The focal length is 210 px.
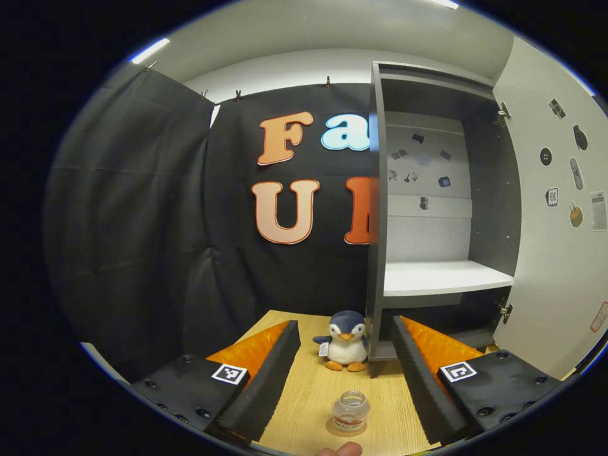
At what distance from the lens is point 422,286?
13.42 inches

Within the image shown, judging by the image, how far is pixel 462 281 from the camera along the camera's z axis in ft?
1.084

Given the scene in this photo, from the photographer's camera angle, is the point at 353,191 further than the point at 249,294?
No

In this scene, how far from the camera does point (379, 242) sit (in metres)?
0.350

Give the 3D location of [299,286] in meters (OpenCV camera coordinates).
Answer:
(-0.029, 0.302, 0.891)

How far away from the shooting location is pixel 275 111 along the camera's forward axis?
92.8 cm

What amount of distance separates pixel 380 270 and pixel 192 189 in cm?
93.6

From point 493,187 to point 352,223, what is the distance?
0.551 m

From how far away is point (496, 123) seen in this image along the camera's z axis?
29.5cm

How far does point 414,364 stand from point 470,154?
771mm

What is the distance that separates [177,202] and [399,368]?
112.6 cm

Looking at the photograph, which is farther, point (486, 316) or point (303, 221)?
point (303, 221)

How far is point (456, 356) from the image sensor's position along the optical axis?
2.50 inches

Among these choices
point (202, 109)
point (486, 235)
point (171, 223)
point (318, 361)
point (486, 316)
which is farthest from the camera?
point (202, 109)

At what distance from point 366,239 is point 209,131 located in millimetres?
1093

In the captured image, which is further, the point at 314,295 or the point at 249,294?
the point at 249,294

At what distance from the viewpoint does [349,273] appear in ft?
2.680

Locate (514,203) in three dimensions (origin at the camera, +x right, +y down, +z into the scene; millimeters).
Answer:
(508, -74, 289)

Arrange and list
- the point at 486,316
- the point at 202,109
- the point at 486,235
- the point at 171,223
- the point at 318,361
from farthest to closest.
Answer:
the point at 202,109, the point at 171,223, the point at 318,361, the point at 486,235, the point at 486,316

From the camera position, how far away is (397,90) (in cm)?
39.9

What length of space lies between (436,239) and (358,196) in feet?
1.190

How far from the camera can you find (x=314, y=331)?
712 millimetres

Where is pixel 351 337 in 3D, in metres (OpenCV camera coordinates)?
(0.111, 0.324, 0.445)
